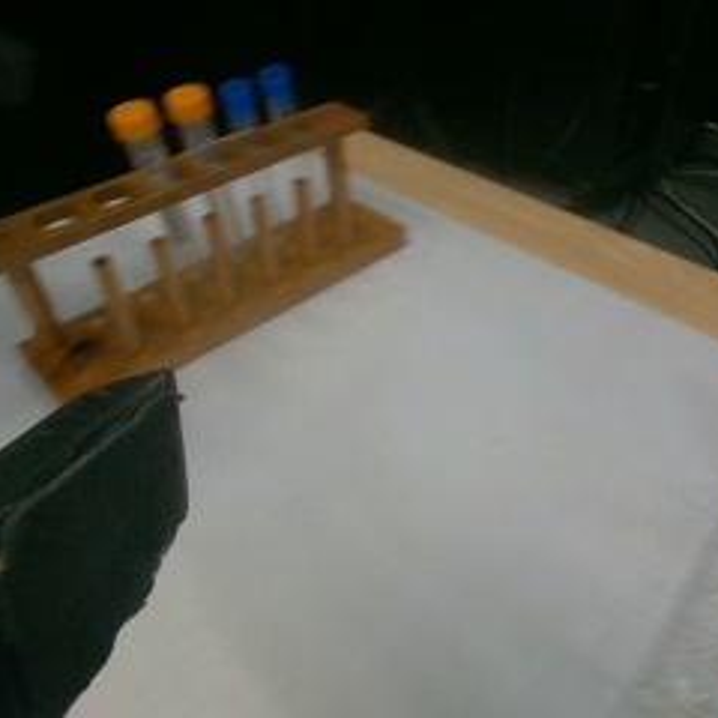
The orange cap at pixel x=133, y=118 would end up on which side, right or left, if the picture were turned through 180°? right
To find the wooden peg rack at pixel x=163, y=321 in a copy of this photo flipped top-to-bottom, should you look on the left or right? left
